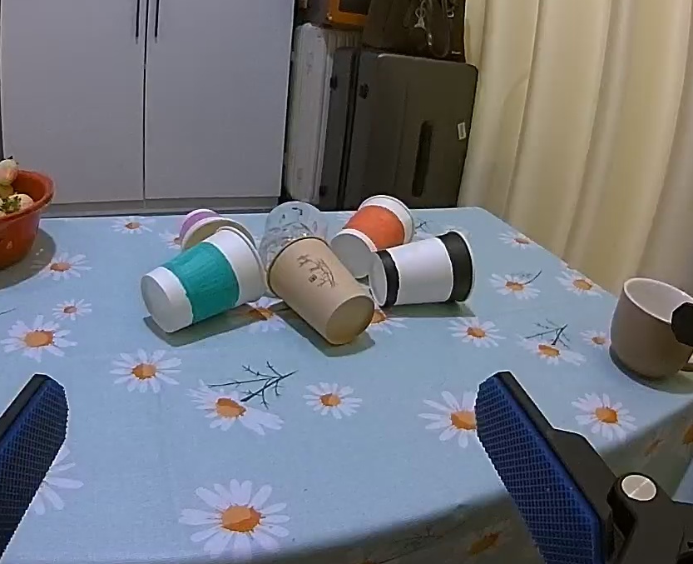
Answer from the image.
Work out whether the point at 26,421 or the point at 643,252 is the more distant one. The point at 643,252
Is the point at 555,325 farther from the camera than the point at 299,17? No
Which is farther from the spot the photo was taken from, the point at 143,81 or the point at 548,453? The point at 143,81
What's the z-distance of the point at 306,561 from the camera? 26.3 cm
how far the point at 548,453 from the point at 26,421 10.1 cm
